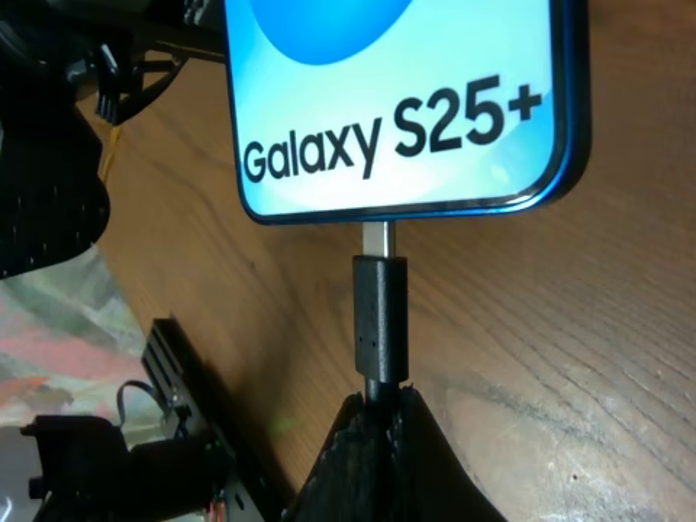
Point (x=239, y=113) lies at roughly 0.100 meters from the camera.
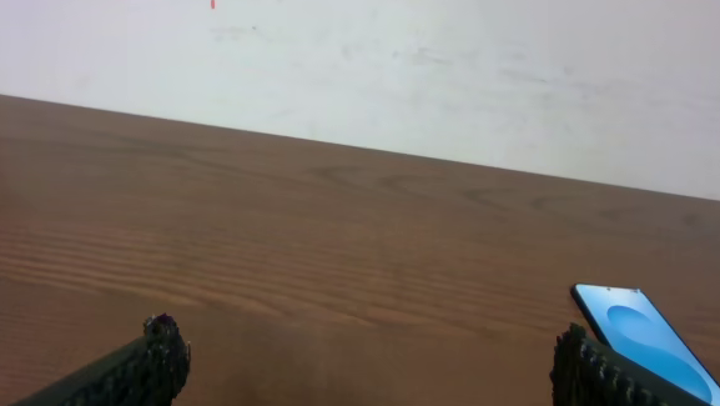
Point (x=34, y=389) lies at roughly 0.239 meters from the camera.
